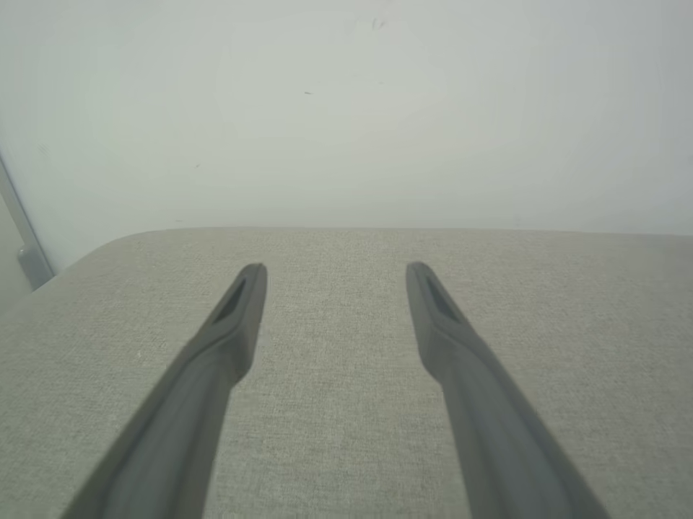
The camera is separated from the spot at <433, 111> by 21.8 inches.
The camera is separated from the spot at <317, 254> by 16.4 inches.
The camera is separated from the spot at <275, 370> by 10.4 inches.
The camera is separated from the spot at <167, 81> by 22.4 inches.
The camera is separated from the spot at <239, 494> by 7.7 inches.
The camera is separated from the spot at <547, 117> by 21.4 inches.
